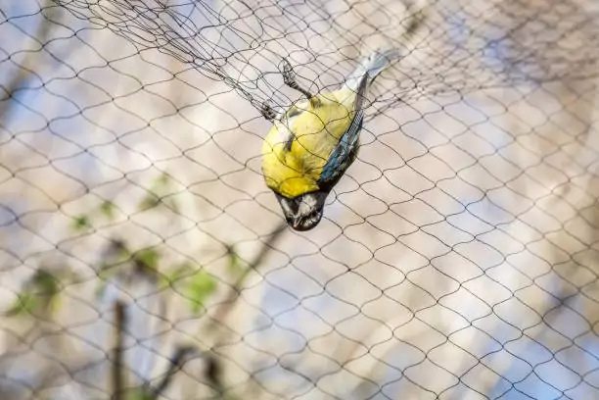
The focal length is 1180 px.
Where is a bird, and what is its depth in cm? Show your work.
Pixel: (316, 140)
Endpoints: (283, 213), (375, 50)
Size in pixels = √((375 − 283)² + (213 − 50)²) = 187 px
Real size ≈ 9.2 cm
Distance = focal length × real size / size in pixels = 1180 × 9.2 / 187 = 58.1 cm
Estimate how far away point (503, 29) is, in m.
0.694
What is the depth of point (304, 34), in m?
0.623
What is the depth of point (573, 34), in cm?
70.6
